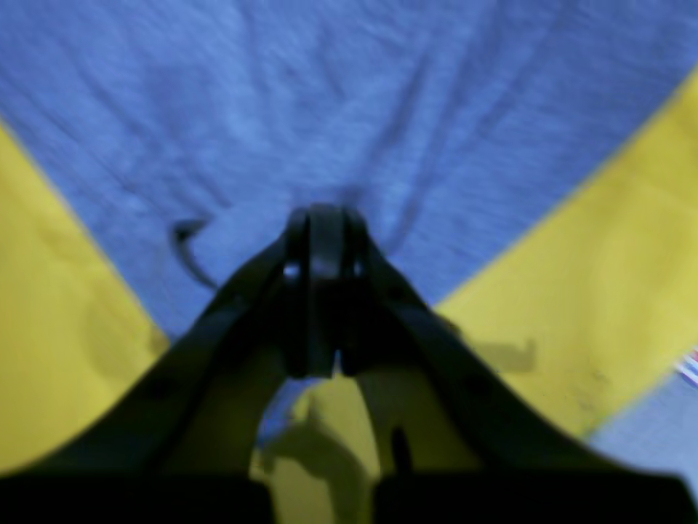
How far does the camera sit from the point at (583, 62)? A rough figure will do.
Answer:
18 cm
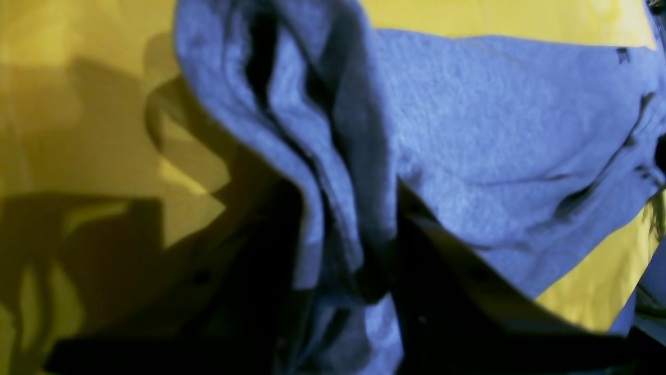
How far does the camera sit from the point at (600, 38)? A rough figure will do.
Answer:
25 cm
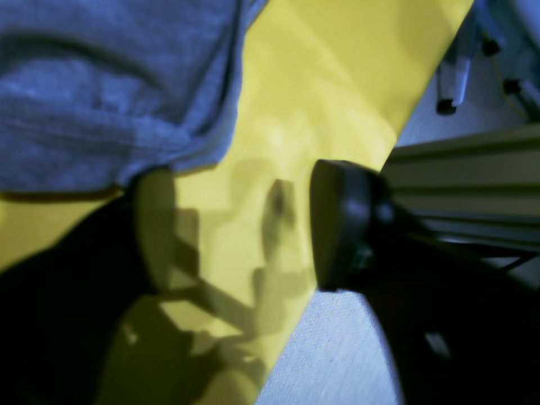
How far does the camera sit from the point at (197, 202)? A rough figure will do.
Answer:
14 cm
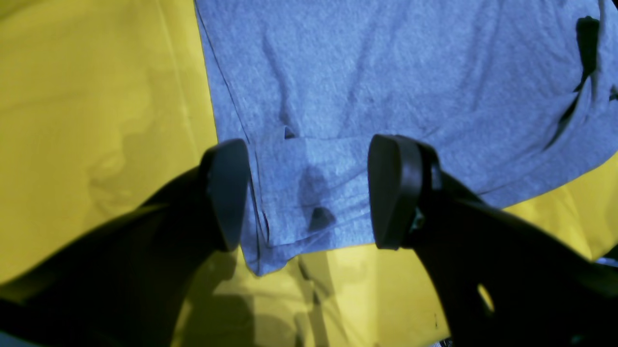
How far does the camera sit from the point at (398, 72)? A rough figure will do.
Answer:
27 cm
